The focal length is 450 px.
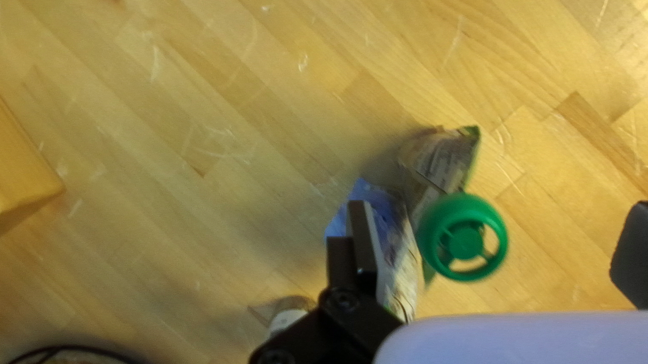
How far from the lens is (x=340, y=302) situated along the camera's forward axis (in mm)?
105

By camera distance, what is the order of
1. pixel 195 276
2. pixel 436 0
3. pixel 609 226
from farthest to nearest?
pixel 195 276 > pixel 609 226 > pixel 436 0

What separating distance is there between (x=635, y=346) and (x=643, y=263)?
7.9 centimetres

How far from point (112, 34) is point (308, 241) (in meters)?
0.209

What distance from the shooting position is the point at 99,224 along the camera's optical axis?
353 mm

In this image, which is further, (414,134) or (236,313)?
(236,313)

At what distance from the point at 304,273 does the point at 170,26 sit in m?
0.207

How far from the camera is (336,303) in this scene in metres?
0.105

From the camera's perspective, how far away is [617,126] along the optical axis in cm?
30.2

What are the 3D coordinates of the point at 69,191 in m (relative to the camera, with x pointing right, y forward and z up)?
(-0.203, 0.349, -0.007)

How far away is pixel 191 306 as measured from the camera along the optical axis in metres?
0.362

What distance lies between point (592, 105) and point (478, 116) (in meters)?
0.072

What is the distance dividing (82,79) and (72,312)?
0.649 ft

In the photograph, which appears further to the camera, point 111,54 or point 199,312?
point 199,312

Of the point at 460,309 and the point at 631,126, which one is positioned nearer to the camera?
the point at 631,126

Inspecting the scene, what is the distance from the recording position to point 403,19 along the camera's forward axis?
30.0cm

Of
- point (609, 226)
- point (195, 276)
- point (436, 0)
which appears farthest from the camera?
point (195, 276)

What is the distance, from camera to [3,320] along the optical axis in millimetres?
382

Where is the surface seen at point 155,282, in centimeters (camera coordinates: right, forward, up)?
(-13.9, 36.0, -8.3)

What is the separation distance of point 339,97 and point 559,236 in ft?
0.606

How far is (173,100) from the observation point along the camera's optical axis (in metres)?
0.326

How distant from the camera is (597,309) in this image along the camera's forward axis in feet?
1.087

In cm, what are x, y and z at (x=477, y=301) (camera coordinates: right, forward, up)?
(11.5, 33.8, -9.0)
